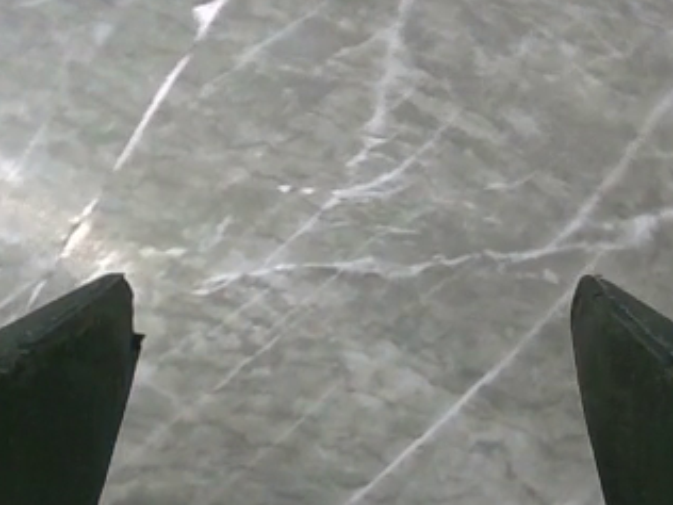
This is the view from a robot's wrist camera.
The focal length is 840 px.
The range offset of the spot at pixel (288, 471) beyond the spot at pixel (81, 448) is 23.7 cm.
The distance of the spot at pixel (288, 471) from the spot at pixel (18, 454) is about 26.8 cm.
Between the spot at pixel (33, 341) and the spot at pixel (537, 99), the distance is 34.1 cm.
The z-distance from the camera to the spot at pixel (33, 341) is 11.1 cm.
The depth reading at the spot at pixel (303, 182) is 38.4 cm.
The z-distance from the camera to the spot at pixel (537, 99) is 40.9 cm.
